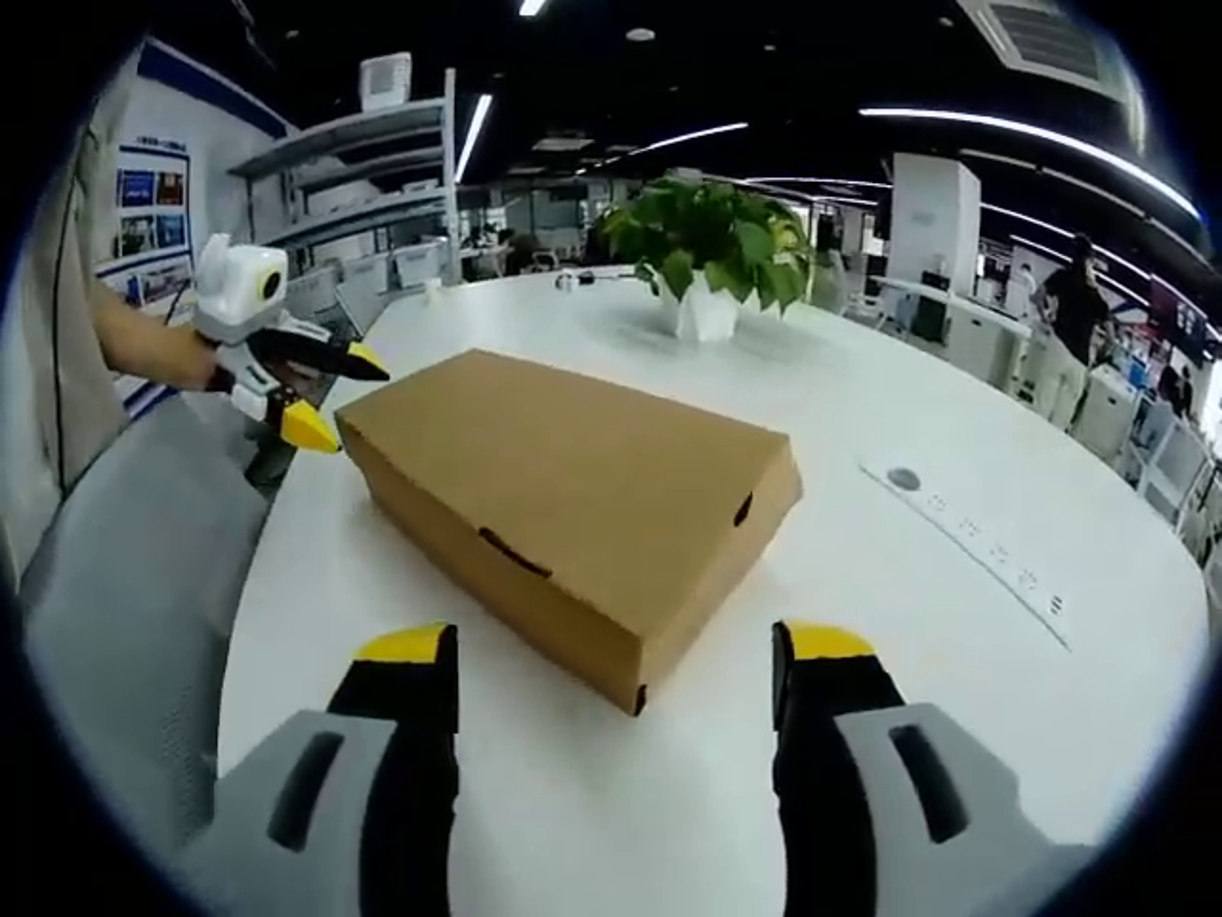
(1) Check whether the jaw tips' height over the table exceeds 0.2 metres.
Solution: no
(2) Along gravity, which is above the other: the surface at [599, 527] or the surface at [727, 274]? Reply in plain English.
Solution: The surface at [727, 274] is higher.
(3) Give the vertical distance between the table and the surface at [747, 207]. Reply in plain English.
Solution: It's 0.237 metres up.
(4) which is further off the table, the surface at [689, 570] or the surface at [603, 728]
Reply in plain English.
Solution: The surface at [689, 570] is higher.
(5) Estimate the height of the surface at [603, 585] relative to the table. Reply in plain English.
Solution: It's 0.092 metres up.
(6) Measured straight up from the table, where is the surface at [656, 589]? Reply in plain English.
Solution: Its height is 0.092 metres.
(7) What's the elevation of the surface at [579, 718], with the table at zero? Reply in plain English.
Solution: It's 0.000 metres up.
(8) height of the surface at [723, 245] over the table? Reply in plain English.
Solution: Its height is 0.171 metres.
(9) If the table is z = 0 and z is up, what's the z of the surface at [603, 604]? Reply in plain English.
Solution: Its height is 0.092 metres.
